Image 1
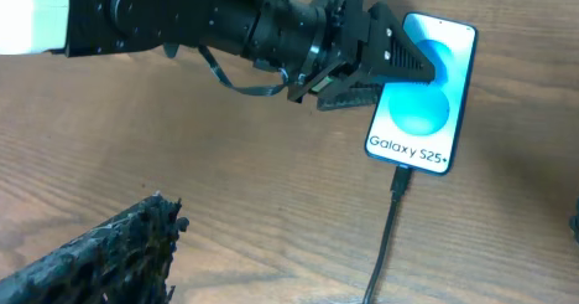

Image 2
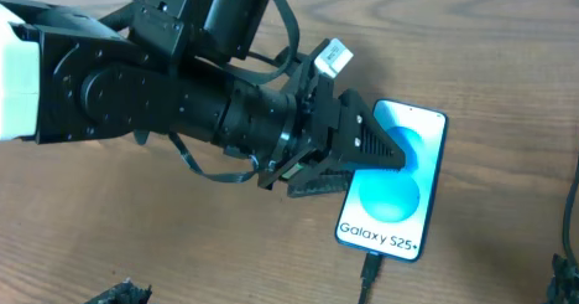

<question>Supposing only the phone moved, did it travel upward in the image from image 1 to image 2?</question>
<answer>no</answer>
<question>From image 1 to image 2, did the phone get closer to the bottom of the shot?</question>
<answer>yes</answer>
